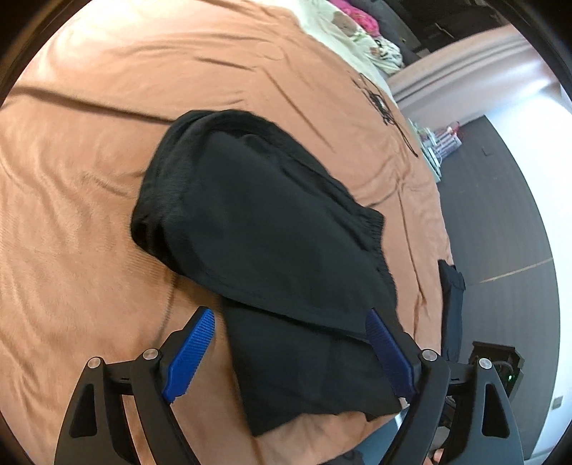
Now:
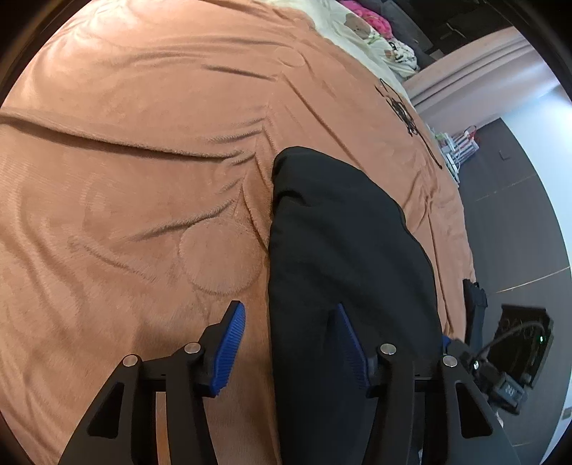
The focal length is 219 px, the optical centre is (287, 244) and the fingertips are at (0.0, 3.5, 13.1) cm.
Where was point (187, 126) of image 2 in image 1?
[179, 101]
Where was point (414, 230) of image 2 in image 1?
[378, 201]
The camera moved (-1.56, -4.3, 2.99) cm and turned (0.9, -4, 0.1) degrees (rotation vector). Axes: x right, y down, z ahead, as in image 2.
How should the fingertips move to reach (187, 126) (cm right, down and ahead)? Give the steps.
In image 1: (179, 101)
Lens distortion: too large to triangulate
Depth ≈ 13.6 cm
Right of the camera ≈ -7.6 cm
Down from the camera ≈ -9.0 cm
From the fingertips = (right, down, depth) − fingertips = (-7.6, -9.0, 13.6) − (0.0, 3.5, 13.1) = (-7.6, -12.5, 0.5) cm
Between the fingers? no
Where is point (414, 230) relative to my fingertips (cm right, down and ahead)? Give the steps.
In image 1: (378, 201)
Lens distortion: large, but it has little effect on this depth
Without the rotation = (378, 201) rotated by (-0.9, 4, -0.1) degrees = (396, 203)
Shift in y = 203 − 230 = -27 px
Pixels from centre = 203 − 244 = -41 px
Depth = (focal length × move down − pixels from centre × move ahead) / shift = (219 × (-4.3) − (-41) × 2.99) / (-27) = (-941.7 − (-122.59)) / (-27) = -819.11 / (-27) = 30.3 cm
Right of the camera ≈ 20.2 cm
Down from the camera ≈ -2.2 cm
From the fingertips = (right, down, depth) − fingertips = (20.2, -2.2, 30.3) − (0.0, 3.5, 13.1) = (20.2, -5.7, 17.2) cm
Between the fingers? no
